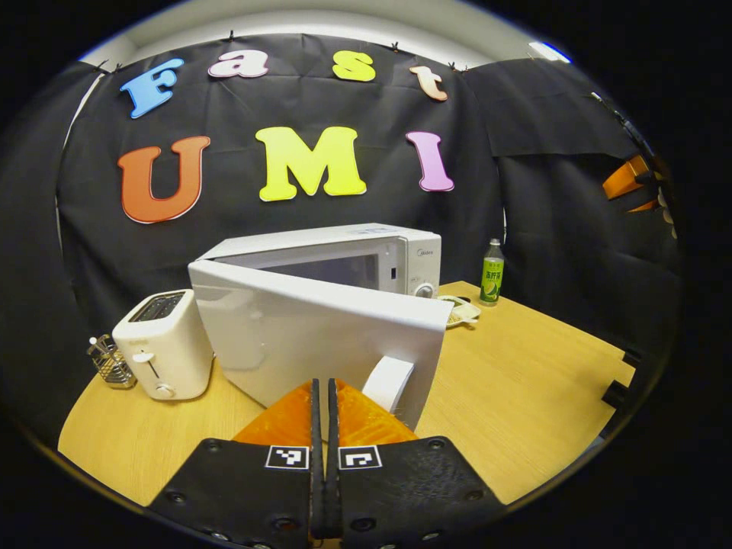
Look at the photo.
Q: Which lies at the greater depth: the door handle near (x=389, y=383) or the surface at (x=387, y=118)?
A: the surface at (x=387, y=118)
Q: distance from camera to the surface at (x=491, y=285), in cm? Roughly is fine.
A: 63 centimetres
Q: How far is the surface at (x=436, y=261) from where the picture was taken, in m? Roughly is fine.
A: 0.42 metres
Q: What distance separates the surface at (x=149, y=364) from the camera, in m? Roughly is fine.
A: 0.23 metres
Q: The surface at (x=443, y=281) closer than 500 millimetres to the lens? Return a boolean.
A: false
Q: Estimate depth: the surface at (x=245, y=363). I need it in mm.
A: 251 millimetres
